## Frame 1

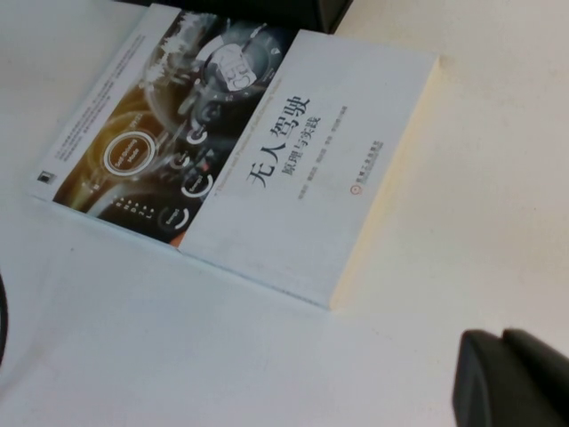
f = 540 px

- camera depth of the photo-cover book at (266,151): 359 mm
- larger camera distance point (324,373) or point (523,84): point (523,84)
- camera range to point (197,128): 382 mm
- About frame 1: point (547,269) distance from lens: 288 mm
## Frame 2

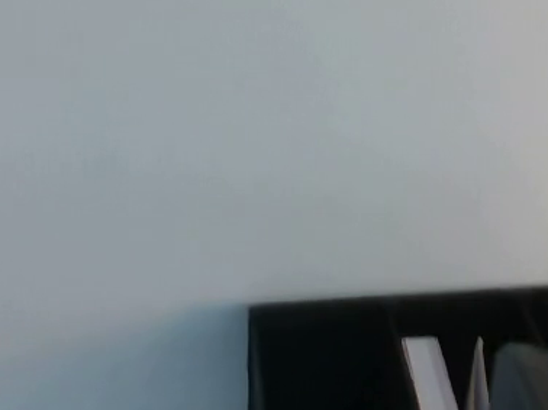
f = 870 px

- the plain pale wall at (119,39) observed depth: 438 mm
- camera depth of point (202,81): 458 mm
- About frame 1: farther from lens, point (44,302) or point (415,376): point (44,302)
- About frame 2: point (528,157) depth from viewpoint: 509 mm
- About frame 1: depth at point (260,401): 295 mm
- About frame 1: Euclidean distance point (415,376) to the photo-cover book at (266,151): 170 mm
